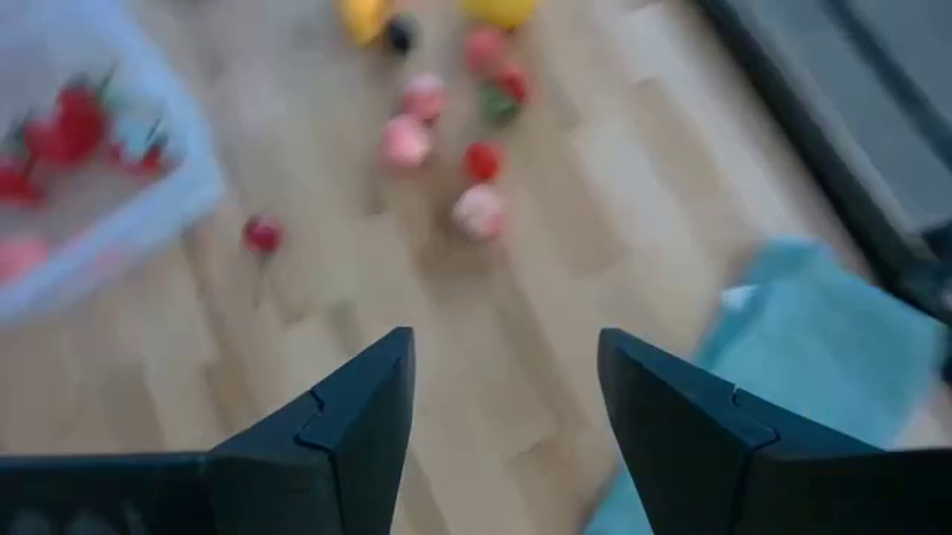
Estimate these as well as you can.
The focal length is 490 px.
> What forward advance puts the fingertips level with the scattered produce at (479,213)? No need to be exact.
0.19 m.
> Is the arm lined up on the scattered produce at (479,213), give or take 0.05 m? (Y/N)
Y.
